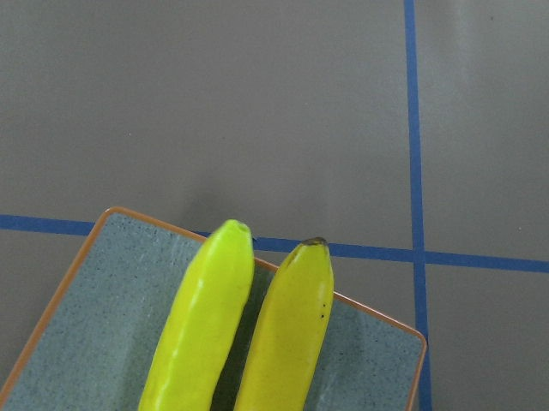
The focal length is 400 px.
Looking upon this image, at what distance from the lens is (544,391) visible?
31.4 cm

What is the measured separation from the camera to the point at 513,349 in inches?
12.56

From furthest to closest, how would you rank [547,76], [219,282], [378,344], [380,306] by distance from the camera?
[547,76]
[380,306]
[378,344]
[219,282]

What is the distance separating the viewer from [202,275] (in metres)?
0.20

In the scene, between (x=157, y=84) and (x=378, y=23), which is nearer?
(x=157, y=84)

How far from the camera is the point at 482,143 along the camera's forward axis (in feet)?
1.19

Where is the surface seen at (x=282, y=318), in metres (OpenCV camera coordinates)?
(0.004, 0.055, 0.199)

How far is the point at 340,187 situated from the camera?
32.8cm

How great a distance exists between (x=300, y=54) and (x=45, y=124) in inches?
8.48

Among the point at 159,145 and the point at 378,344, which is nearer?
the point at 378,344

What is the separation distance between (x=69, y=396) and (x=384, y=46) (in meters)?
0.36

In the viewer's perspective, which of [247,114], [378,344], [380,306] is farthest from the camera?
[247,114]

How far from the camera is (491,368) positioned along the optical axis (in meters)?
0.31

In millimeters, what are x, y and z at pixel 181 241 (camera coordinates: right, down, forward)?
(-55, 20, 236)

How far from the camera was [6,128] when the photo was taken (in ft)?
0.97

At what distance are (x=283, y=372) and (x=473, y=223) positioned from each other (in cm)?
23.0

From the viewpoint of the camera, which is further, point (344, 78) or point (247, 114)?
point (344, 78)

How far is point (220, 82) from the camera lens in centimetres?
33.3

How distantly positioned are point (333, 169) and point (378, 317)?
13.2 cm

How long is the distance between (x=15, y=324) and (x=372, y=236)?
0.867 ft

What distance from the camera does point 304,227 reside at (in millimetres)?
315

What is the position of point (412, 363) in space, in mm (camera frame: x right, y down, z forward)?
(82, 94, 238)

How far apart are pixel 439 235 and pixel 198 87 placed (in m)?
0.23
